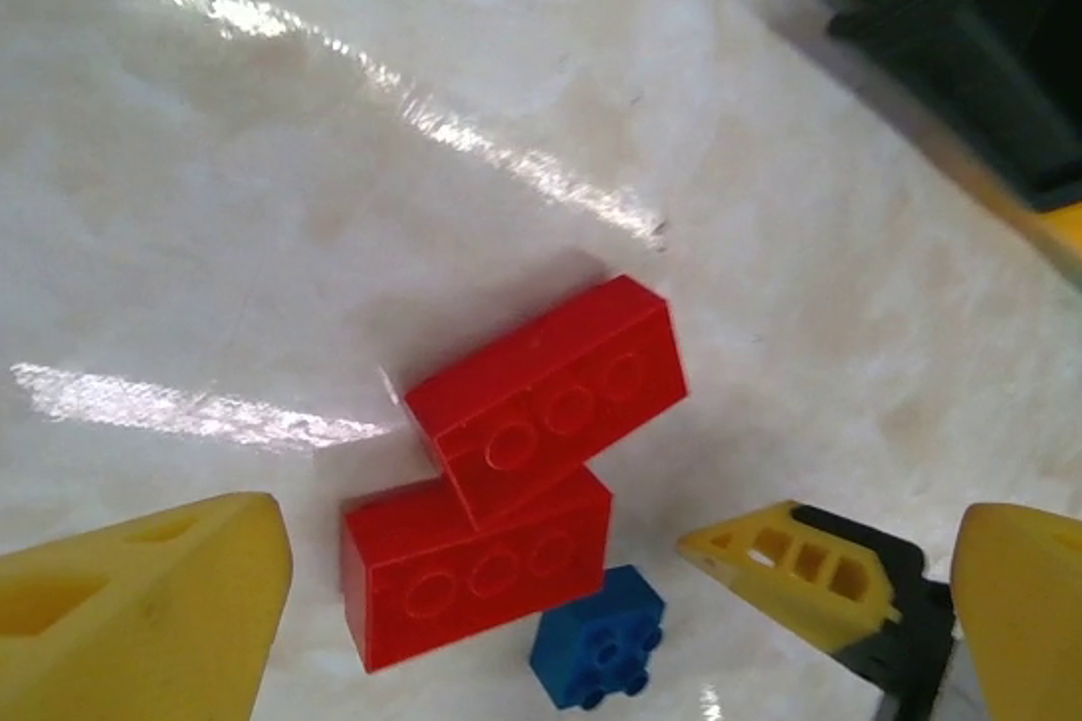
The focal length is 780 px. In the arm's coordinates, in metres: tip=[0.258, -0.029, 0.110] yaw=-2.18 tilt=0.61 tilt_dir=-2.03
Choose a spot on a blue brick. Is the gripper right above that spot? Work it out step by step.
Blue brick: at (595, 642)
Where the gripper would land: (366, 275)
Offset right in the picture: about 0.046 m
Offset up in the picture: about -0.117 m
Picture right, in the arm's axes = (cos(yaw), sin(yaw)) = (cos(-2.18), sin(-2.18)) = (-0.572, -0.820)
Picture up, in the arm's axes = (-sin(yaw), cos(yaw)) = (0.820, -0.572)
Move = offset right * picture right + offset up * picture up = 0.046 * (-0.572, -0.820) + (-0.117) * (0.820, -0.572) = (-0.122, 0.029) m
New position = tip + move = (0.258, -0.029) + (-0.122, 0.029) = (0.136, 0.000) m
Distance to move = sqrt((-0.122)^2 + 0.029^2) = 0.125 m
Lined up (within 0.02 m)? 0.125 >= 0.02, so no
